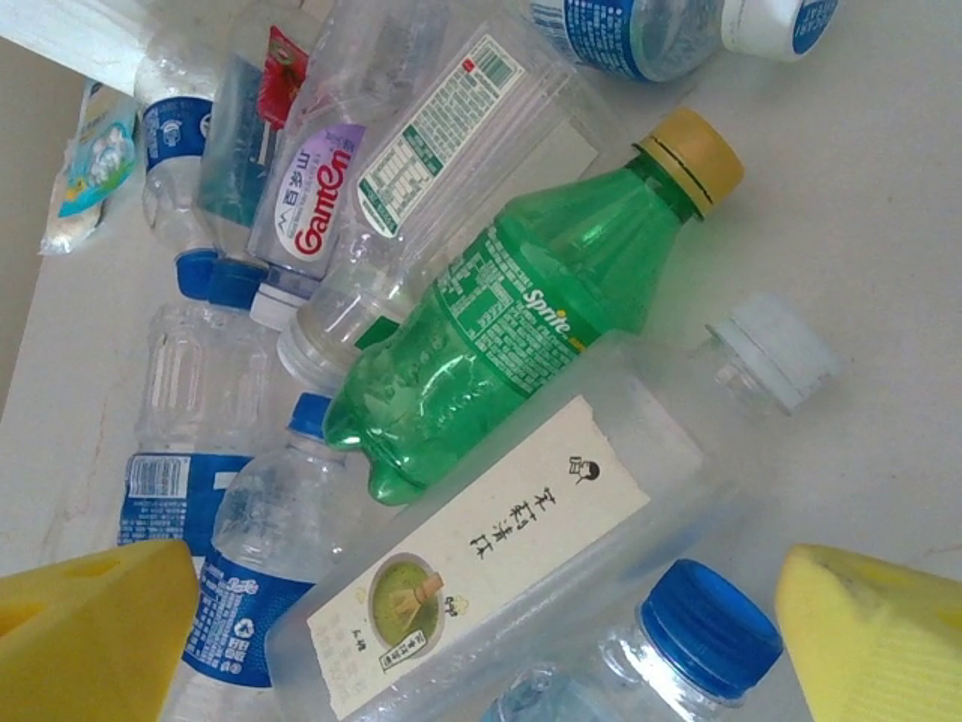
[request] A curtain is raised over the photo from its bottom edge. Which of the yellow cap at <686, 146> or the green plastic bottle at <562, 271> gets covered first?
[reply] the green plastic bottle
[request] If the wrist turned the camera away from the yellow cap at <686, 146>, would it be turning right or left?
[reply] left
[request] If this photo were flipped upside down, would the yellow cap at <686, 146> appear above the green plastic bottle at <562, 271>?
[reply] no
